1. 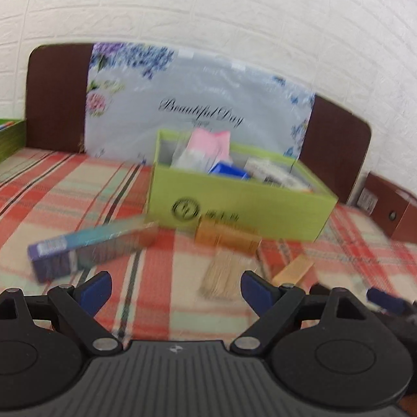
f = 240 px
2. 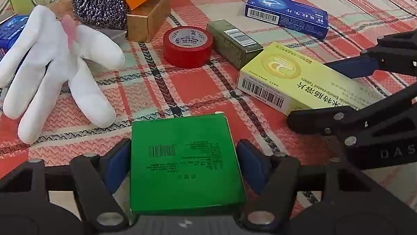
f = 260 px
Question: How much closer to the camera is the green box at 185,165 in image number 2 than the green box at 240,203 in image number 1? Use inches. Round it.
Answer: 7

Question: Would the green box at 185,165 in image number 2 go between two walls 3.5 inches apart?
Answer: yes

